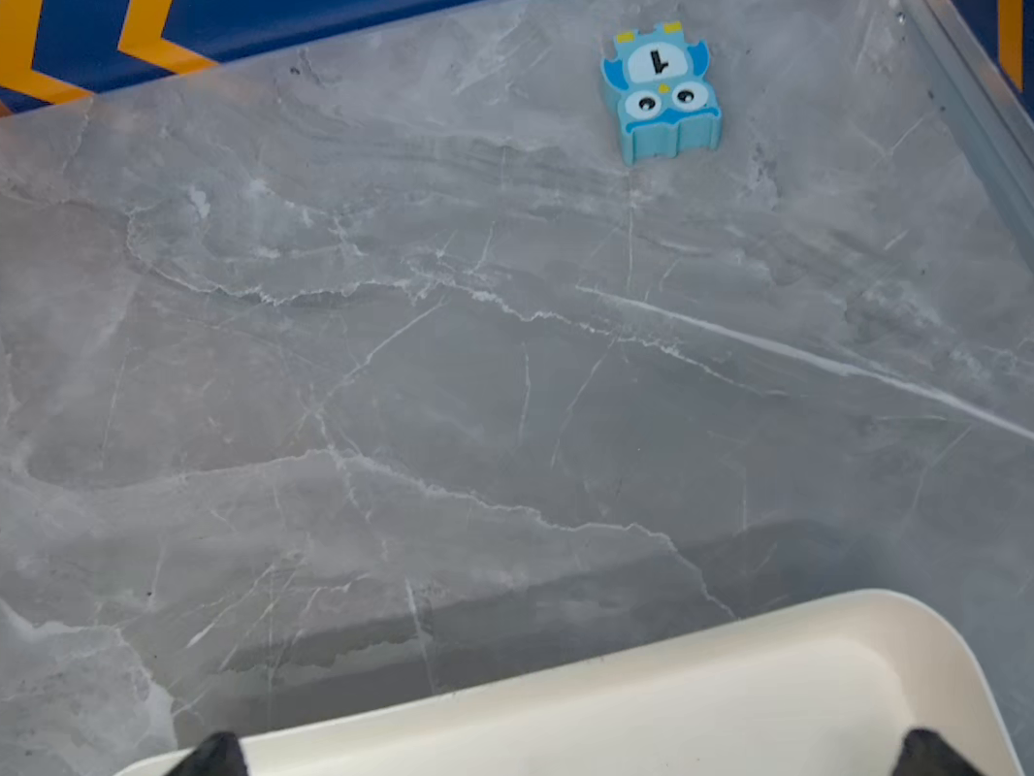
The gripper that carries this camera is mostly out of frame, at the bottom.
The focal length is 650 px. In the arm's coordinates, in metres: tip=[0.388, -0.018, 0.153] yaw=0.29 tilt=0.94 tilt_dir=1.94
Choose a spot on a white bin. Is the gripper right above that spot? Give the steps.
White bin: at (565, 682)
Spot straight below the gripper: (618, 757)
Gap right in the image: about -0.015 m
Gap up in the image: about 0.020 m
Image right, in the arm's axes = (cos(yaw), sin(yaw)) = (cos(0.29), sin(0.29)) = (0.958, 0.286)
Image up, in the arm's axes = (-sin(yaw), cos(yaw)) = (-0.286, 0.958)
Move = gap right * image right + gap up * image up = -0.015 * (0.958, 0.286) + 0.020 * (-0.286, 0.958) = (-0.020, 0.015) m
Goal = tip + move = (0.388, -0.018) + (-0.020, 0.015) = (0.368, -0.003) m
Length of the move = sqrt((-0.020)^2 + 0.015^2) = 0.025 m
Lined up (within 0.02 m)? 0.025 >= 0.02, so no
